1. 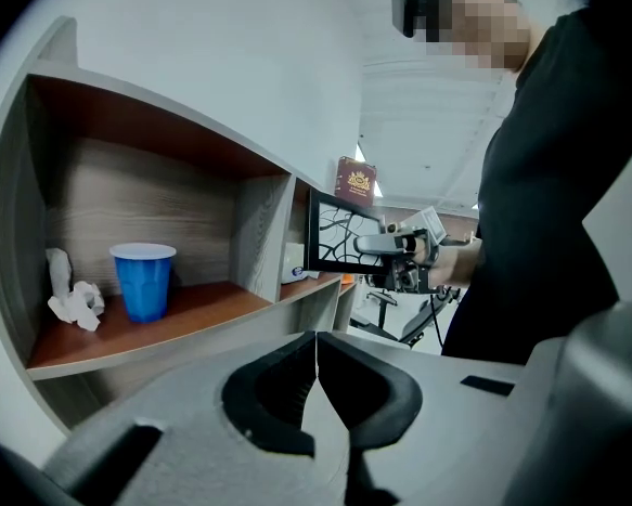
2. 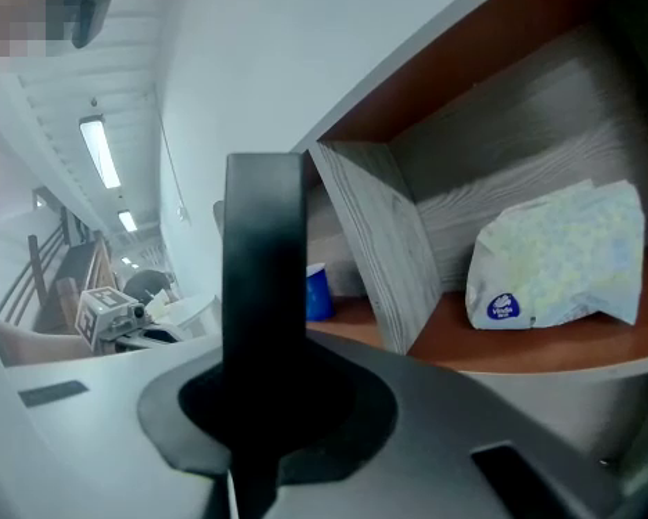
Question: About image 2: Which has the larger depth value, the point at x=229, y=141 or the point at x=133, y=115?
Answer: point at x=133, y=115

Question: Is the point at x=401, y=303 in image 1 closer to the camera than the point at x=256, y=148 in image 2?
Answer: no

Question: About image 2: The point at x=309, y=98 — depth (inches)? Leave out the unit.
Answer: 11.5

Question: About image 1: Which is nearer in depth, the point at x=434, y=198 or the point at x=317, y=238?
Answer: point at x=317, y=238

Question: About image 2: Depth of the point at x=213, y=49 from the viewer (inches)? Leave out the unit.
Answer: 15.7

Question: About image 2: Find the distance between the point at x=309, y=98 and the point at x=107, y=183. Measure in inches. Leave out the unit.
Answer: 113.2

